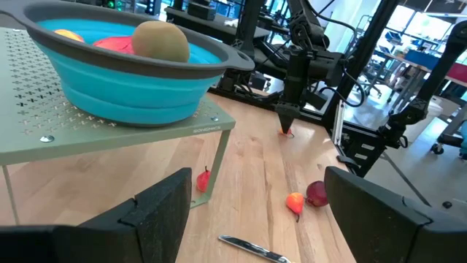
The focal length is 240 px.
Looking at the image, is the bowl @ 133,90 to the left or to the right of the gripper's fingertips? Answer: Left.
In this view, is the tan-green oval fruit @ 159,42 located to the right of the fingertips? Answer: No.
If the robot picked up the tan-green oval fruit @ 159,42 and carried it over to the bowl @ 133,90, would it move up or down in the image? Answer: Down.
